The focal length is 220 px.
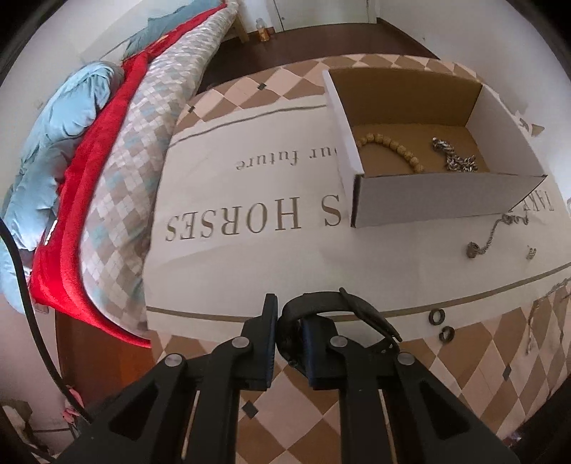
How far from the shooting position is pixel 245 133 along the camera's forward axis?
0.230 meters

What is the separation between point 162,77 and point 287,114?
43.6cm

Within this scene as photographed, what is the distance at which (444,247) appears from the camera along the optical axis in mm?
146

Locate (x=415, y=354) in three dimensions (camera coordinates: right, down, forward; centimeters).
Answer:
(9.6, 8.5, 12.9)

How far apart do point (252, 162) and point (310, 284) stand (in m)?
0.135

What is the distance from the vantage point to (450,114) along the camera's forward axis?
161mm

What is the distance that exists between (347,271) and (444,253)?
0.280 ft

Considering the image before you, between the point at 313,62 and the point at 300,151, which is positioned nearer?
the point at 300,151

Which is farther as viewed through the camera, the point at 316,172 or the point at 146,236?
the point at 146,236

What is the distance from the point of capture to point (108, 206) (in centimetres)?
24.1

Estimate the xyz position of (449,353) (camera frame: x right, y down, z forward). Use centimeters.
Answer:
(12.8, 8.8, 12.0)

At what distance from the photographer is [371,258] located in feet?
0.521

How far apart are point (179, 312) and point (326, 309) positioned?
0.147m

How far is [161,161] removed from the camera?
0.319 meters

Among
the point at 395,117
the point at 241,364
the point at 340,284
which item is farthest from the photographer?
the point at 395,117

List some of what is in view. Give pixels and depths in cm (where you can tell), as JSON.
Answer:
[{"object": "bead bracelet", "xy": [387, 141]}, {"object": "silver chain", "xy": [453, 157]}, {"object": "open cardboard box", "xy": [443, 210], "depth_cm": 13.7}, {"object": "black wristwatch", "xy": [343, 314]}]

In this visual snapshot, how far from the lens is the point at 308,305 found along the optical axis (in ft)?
0.344

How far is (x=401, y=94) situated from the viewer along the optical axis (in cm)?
15.5
